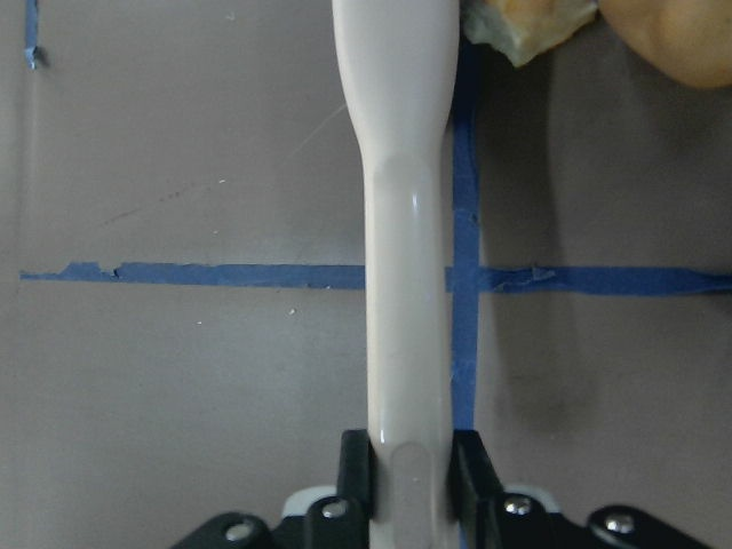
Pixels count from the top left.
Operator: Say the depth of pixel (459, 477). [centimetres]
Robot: 14.0 centimeters
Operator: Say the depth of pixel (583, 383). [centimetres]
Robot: 18.7 centimeters
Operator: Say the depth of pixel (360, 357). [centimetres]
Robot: 21.9 centimeters
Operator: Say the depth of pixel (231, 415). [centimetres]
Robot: 24.3 centimeters
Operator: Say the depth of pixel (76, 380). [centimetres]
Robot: 28.0 centimeters
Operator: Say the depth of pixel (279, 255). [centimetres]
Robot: 23.3 centimeters
